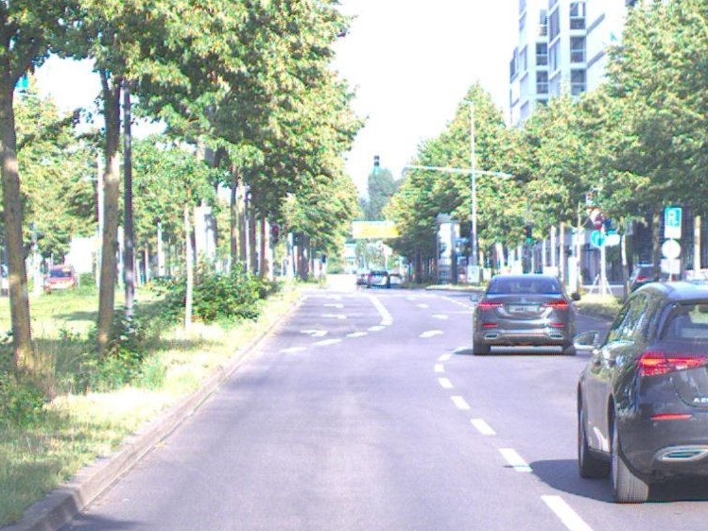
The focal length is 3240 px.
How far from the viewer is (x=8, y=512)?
1844cm

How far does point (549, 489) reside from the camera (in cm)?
2306

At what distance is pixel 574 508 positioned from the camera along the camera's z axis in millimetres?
20969

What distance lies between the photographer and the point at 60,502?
757 inches
